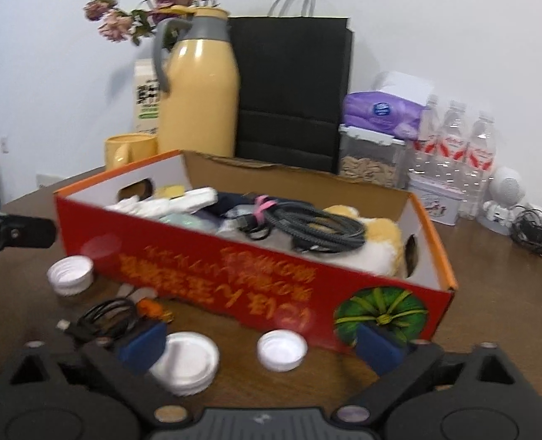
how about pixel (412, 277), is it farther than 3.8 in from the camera yep
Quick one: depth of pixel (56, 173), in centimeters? 102.7 cm
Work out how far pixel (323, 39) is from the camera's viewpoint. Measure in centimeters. 48.1 cm
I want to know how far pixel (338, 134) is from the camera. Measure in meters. 0.543 m
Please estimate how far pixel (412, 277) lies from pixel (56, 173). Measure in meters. 1.279 m
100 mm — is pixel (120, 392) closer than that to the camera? yep
